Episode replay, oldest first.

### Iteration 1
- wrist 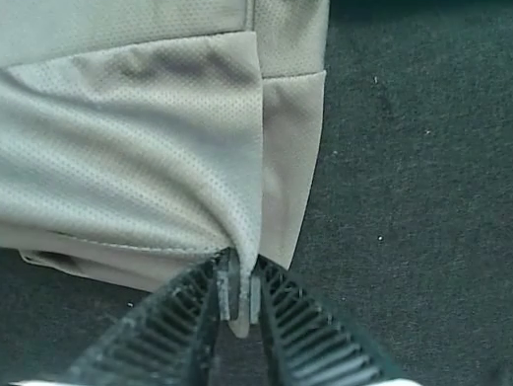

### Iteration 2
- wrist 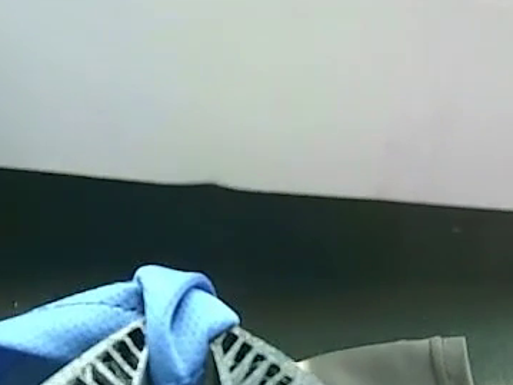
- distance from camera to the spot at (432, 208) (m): 0.530
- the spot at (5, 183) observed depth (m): 0.465
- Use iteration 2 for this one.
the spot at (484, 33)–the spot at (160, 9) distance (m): 0.199

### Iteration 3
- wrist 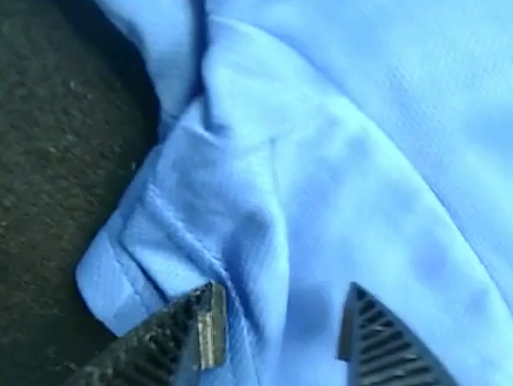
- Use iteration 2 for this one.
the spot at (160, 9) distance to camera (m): 0.382

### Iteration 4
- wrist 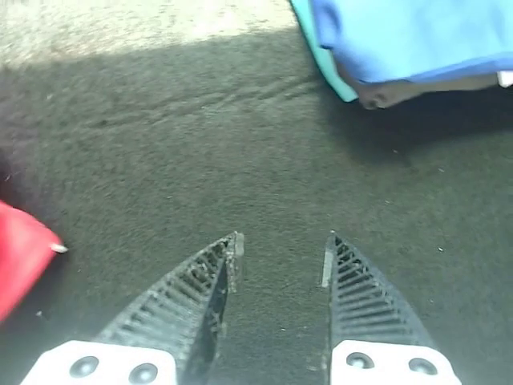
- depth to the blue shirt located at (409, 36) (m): 0.150
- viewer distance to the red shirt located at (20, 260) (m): 0.208
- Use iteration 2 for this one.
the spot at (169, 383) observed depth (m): 0.118
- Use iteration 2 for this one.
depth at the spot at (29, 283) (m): 0.415
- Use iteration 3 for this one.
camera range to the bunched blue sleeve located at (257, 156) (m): 0.120
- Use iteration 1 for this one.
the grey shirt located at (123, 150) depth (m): 0.140
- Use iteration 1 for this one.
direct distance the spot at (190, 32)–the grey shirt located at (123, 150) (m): 0.045
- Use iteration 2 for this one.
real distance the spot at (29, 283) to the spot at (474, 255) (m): 0.326
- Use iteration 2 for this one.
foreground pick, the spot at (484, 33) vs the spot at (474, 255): spot at (484, 33)
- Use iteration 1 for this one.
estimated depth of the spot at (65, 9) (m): 0.148
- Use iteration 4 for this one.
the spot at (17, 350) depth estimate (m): 0.250
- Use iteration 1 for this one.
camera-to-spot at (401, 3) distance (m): 0.165
